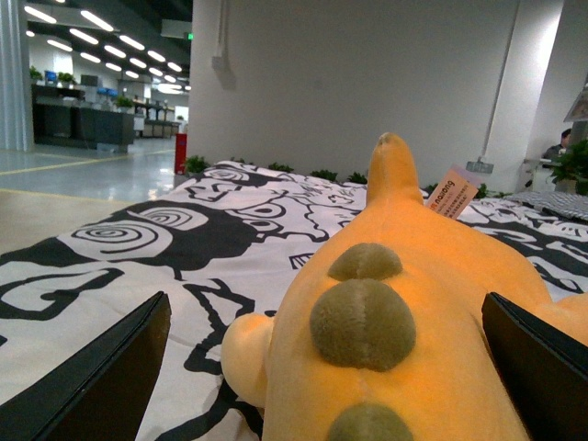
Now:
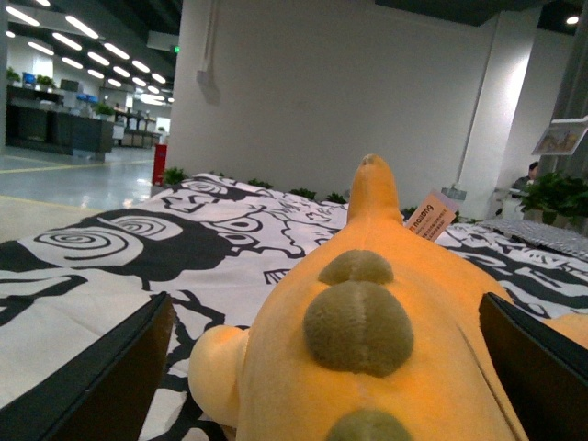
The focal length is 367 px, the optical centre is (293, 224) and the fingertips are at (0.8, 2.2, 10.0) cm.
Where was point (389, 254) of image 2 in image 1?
[406, 239]
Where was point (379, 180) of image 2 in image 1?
[397, 159]
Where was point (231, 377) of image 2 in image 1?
[258, 364]
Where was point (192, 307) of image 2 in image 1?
[223, 294]
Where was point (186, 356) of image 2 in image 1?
[220, 341]
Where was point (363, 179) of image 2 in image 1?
[380, 160]
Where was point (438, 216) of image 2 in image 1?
[460, 192]
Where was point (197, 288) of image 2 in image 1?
[226, 276]
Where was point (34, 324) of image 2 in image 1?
[81, 316]
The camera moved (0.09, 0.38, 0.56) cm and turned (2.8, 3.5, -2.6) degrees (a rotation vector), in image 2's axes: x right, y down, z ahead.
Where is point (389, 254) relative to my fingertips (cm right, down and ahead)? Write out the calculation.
Match in image 1: (406, 239)
Lens distortion: small
Without the rotation = (406, 239) rotated by (-2.8, -3.5, 2.6) degrees = (381, 261)
Disparity in x = 381 − 389 = -8 px, too small to triangulate
Depth by eye ≈ 15.6 cm
Right of the camera = (x − centre x) × depth ÷ focal length = (389 − 293) × 15.6 ÷ 367 = 4.1 cm
Down from the camera = (y − centre y) × depth ÷ focal length = (254 − 224) × 15.6 ÷ 367 = 1.3 cm
From the fingertips = (right, down, depth) − fingertips = (4.1, 1.3, 15.6) − (0.8, 2.2, 10.0) = (3.3, -0.9, 5.6) cm
Between the fingers? no
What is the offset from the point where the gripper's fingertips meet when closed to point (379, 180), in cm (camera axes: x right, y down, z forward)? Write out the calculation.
Match in image 1: (397, 159)
Lens distortion: small
Without the rotation = (397, 159) rotated by (-2.8, -3.5, 2.6) degrees = (375, 182)
Disparity in x = 375 − 379 = -4 px, too small to triangulate
Depth by eye ≈ 21.8 cm
Right of the camera = (x − centre x) × depth ÷ focal length = (379 − 293) × 21.8 ÷ 367 = 5.1 cm
Down from the camera = (y − centre y) × depth ÷ focal length = (180 − 224) × 21.8 ÷ 367 = -2.6 cm
From the fingertips = (right, down, depth) − fingertips = (5.1, -2.6, 21.8) − (0.8, 2.2, 10.0) = (4.3, -4.8, 11.8) cm
Between the fingers? no
